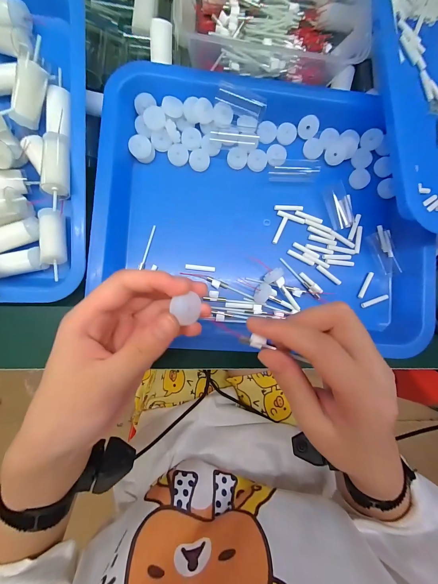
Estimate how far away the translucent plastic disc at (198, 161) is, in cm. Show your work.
Endpoints: (199, 148), (199, 172)
Actual span: about 2.5 cm
Apparent span = 172 - 148 = 24 px
Focal length: about 240 px
Depth = focal length * actual span / apparent span = 240 * 2.5 / 24 = 25.0 cm
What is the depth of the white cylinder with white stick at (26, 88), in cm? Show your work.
Endpoints: (39, 36), (23, 127)
Actual span: about 7.8 cm
Apparent span = sqrt((39 - 23)^2 + (127 - 36)^2) = 92 px
Depth = focal length * actual span / apparent span = 240 * 7.8 / 92 = 20.3 cm
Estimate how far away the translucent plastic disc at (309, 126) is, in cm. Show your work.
Endpoints: (308, 114), (308, 139)
Actual span: about 2.6 cm
Apparent span = 139 - 114 = 25 px
Depth = focal length * actual span / apparent span = 240 * 2.6 / 25 = 25.0 cm
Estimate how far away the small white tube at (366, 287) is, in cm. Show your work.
Endpoints: (371, 272), (359, 298)
Actual span: about 3.2 cm
Apparent span = sqrt((371 - 359)^2 + (298 - 272)^2) = 29 px
Depth = focal length * actual span / apparent span = 240 * 3.2 / 29 = 26.5 cm
